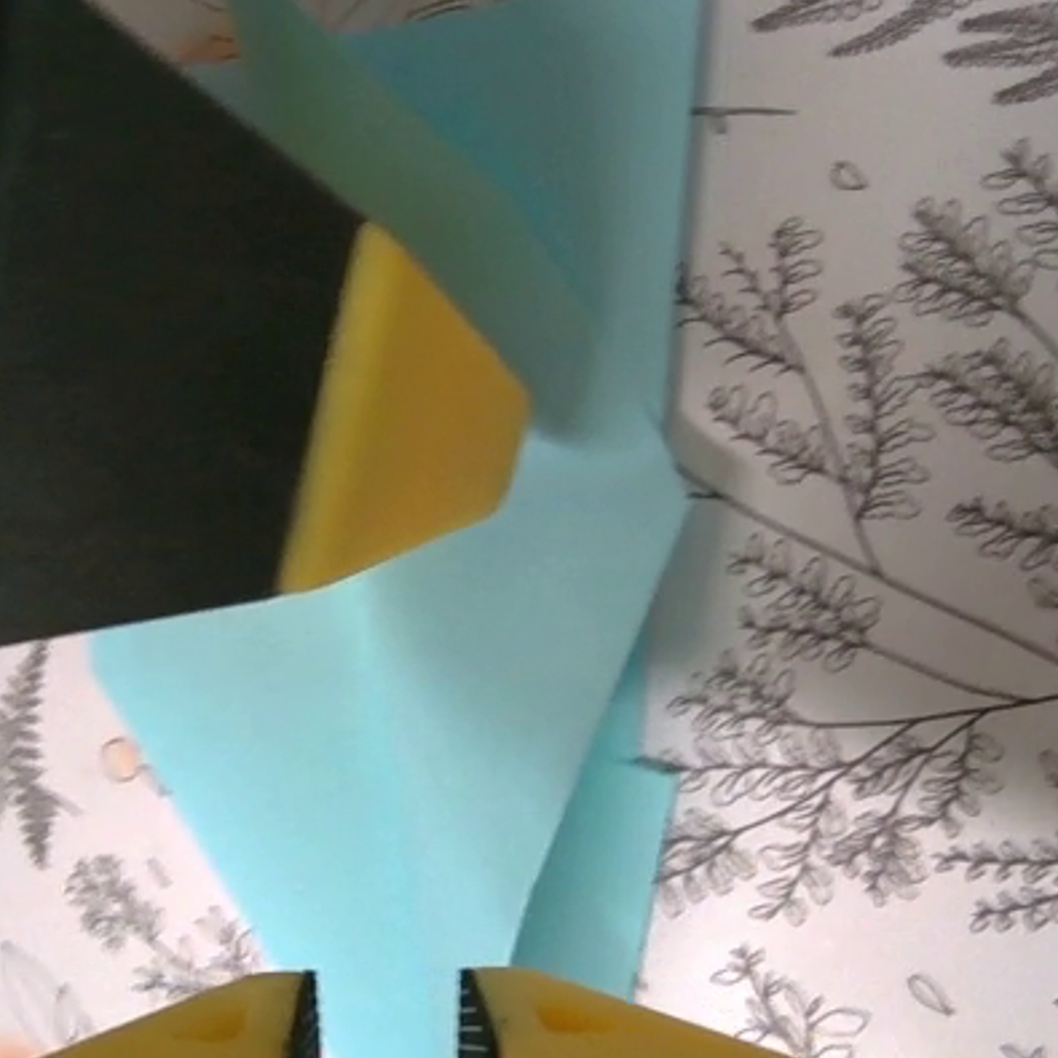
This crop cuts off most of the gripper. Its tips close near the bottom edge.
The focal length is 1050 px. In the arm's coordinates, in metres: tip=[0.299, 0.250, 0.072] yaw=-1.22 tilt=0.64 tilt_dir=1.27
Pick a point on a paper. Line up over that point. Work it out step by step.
Paper: at (437, 753)
Going straight down, the gripper lands at: (608, 846)
Gap right in the picture ≈ -0.025 m
Gap up in the picture ≈ 0.011 m
Picture right, in the arm's axes = (cos(yaw), sin(yaw)) = (cos(-1.22), sin(-1.22)) = (0.344, -0.939)
Picture up, in the arm's axes = (-sin(yaw), cos(yaw)) = (0.939, 0.344)
Move = gap right · picture right + gap up · picture up = -0.025 · (0.344, -0.939) + 0.011 · (0.939, 0.344) = (0.002, 0.027) m
Goal = tip + move = (0.299, 0.250) + (0.002, 0.027) = (0.301, 0.277) m
Distance to move = √(0.002² + 0.027²) = 0.027 m
Lined up already (within 0.02 m)? 0.027 ≥ 0.02, so no
